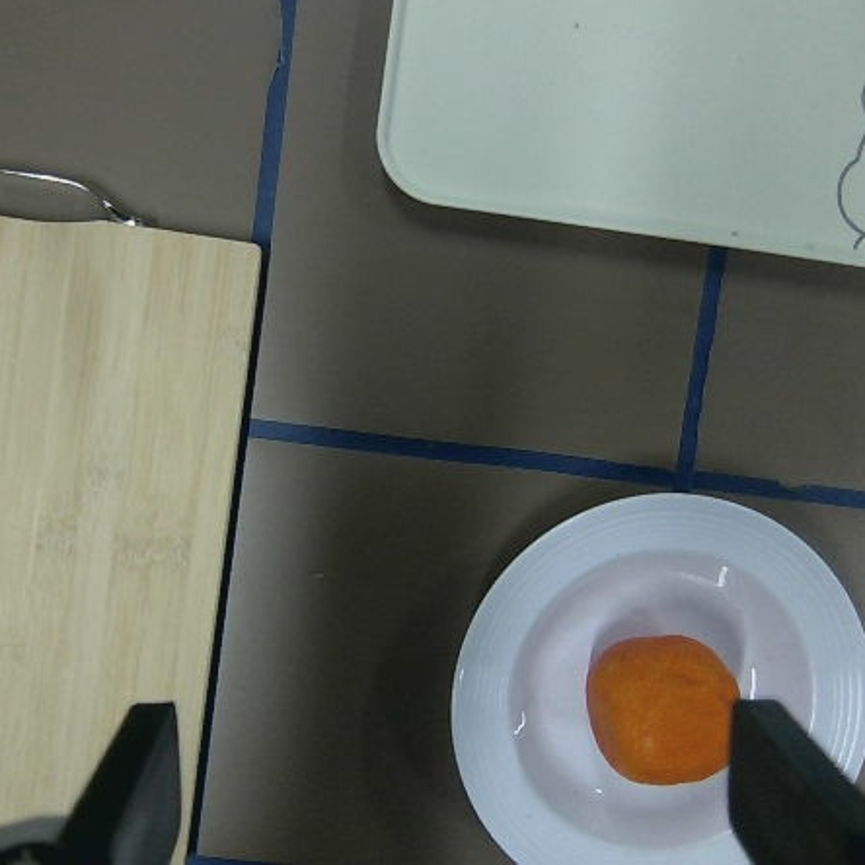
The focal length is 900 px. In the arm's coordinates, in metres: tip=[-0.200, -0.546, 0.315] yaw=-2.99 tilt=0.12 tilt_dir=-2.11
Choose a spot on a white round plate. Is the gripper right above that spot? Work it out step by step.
White round plate: at (702, 567)
Going straight down, the gripper lands at: (359, 496)
Error right in the image ≈ 0.178 m
Error up in the image ≈ -0.041 m
Image right, in the arm's axes = (cos(yaw), sin(yaw)) = (cos(-2.99), sin(-2.99)) = (-0.989, -0.151)
Image up, in the arm's axes = (-sin(yaw), cos(yaw)) = (0.151, -0.989)
Move = error right · image right + error up · image up = 0.178 · (-0.989, -0.151) + (-0.041) · (0.151, -0.989) = (-0.182, 0.014) m
Target = tip + move = (-0.200, -0.546) + (-0.182, 0.014) = (-0.382, -0.532) m
Length of the move = √((-0.182)² + 0.014²) = 0.183 m
Lined up (within 0.02 m)? 0.183 ≥ 0.02, so no
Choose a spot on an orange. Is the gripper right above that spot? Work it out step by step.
Orange: at (663, 694)
Going straight down, the gripper lands at: (359, 496)
Error right in the image ≈ 0.140 m
Error up in the image ≈ -0.091 m
Image right, in the arm's axes = (cos(yaw), sin(yaw)) = (cos(-2.99), sin(-2.99)) = (-0.989, -0.151)
Image up, in the arm's axes = (-sin(yaw), cos(yaw)) = (0.151, -0.989)
Move = error right · image right + error up · image up = 0.140 · (-0.989, -0.151) + (-0.091) · (0.151, -0.989) = (-0.152, 0.069) m
Target = tip + move = (-0.200, -0.546) + (-0.152, 0.069) = (-0.352, -0.477) m
Length of the move = √((-0.152)² + 0.069²) = 0.167 m
Lined up (within 0.02 m)? 0.167 ≥ 0.02, so no
